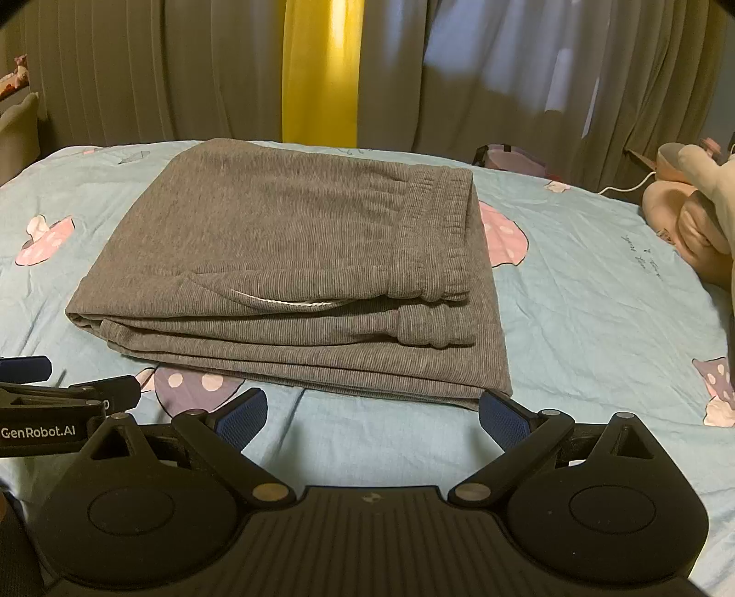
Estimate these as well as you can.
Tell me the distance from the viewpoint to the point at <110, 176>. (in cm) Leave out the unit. 35.5
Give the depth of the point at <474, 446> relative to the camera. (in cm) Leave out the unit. 17.9
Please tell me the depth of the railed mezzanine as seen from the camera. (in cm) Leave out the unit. no railed mezzanine visible
